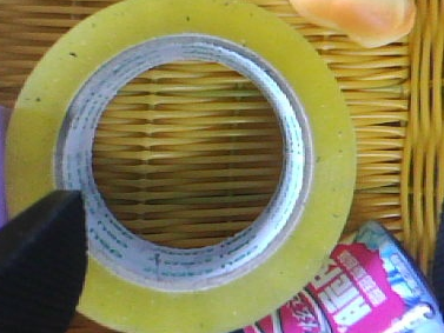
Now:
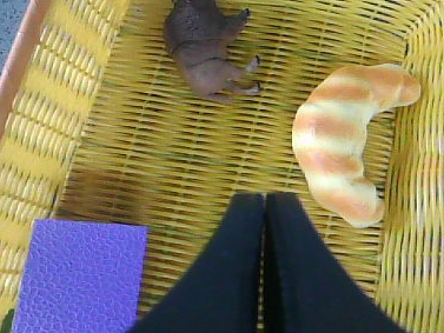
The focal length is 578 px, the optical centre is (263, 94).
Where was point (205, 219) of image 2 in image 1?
hidden
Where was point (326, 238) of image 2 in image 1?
[322, 71]
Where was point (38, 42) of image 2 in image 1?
out of view
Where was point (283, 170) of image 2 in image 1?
out of view
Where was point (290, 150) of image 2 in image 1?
out of view
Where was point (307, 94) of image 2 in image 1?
out of view
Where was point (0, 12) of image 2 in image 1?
out of view
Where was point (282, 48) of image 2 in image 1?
out of view
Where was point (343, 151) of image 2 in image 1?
out of view
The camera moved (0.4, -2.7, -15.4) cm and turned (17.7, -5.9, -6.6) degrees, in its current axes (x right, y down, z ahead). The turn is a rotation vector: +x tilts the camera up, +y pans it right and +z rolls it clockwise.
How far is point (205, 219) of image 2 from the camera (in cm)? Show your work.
Same point in image 1: hidden, so can't triangulate
Depth by eye ≈ 38.3 cm
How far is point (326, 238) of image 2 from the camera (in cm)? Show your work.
Same point in image 1: (322, 71)
Lens distortion: small
Without the rotation = (322, 71) rotated by (-17.7, 5.9, 6.6) degrees = (379, 265)
Shift in x = 379 - 326 = 53 px
Pixels from centre = 379 - 263 = 116 px
Depth = (focal length * move right - pixels from centre * move ahead) / shift = (578 * 0.4 - 116 * (-15.4)) / 53 = (231.2 - (-1786.4)) / 53 = 2017.6 / 53 = 38.1 cm
